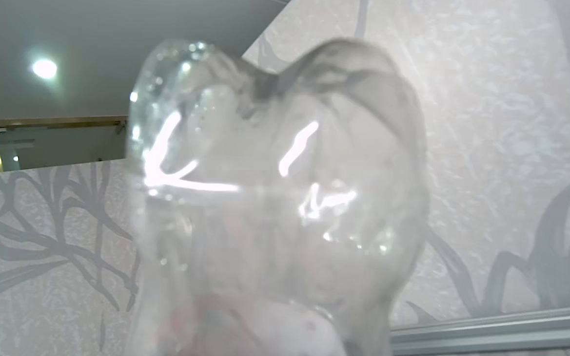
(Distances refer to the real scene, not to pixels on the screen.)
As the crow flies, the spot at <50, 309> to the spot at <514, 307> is 789 millimeters.
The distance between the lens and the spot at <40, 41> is 1654 millimeters.
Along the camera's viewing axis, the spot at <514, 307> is 467 millimeters out.
